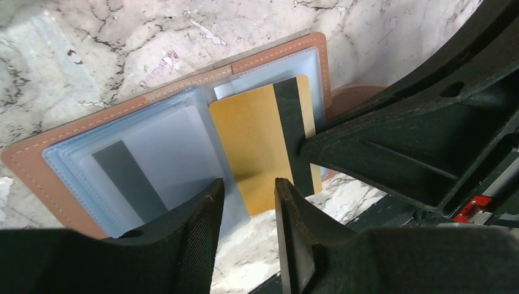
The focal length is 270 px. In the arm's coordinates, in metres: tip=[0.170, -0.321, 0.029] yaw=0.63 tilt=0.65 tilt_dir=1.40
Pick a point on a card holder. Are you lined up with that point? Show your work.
Card holder: pixel (132, 166)
Going straight down, the gripper lands at: (240, 174)
Gap right in the image ≈ -0.055 m
Gap up in the image ≈ 0.018 m
Image right, in the arm's axes = (cos(yaw), sin(yaw)) = (cos(0.63), sin(0.63)) = (0.808, 0.589)
Image up, in the arm's axes = (-sin(yaw), cos(yaw)) = (-0.589, 0.808)
Move = gap right × image right + gap up × image up = -0.055 × (0.808, 0.589) + 0.018 × (-0.589, 0.808) = (-0.055, -0.018) m
New position = tip + move = (0.170, -0.321) + (-0.055, -0.018) = (0.115, -0.339) m
Length of the move = √((-0.055)² + (-0.018)²) = 0.058 m
Lined up (within 0.02 m)? 0.058 ≥ 0.02, so no
